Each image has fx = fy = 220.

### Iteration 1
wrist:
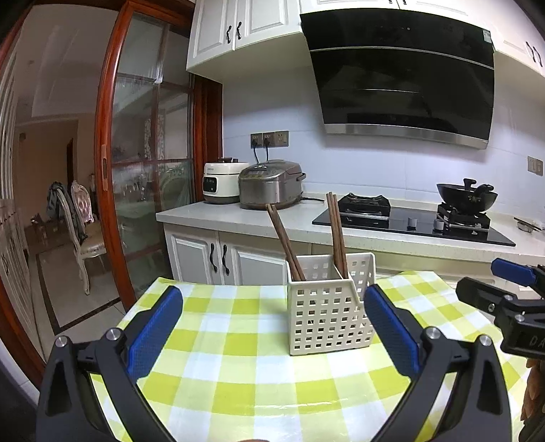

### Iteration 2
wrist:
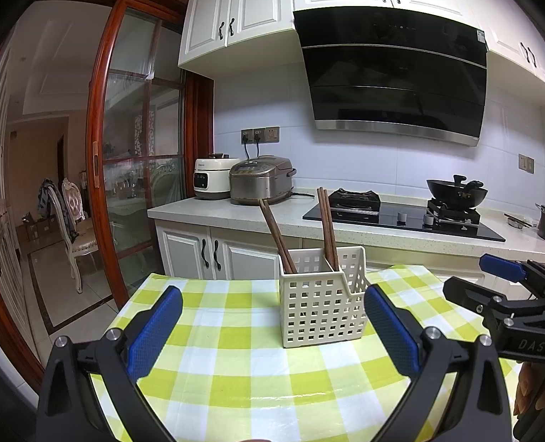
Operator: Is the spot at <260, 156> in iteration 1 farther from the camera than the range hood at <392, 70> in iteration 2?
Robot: yes
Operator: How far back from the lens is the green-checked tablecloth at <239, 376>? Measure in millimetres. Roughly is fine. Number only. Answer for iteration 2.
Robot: 262
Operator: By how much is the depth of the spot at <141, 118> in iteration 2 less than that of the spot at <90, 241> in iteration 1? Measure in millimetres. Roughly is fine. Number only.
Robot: 600
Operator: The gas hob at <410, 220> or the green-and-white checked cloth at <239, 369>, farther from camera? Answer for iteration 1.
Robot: gas hob
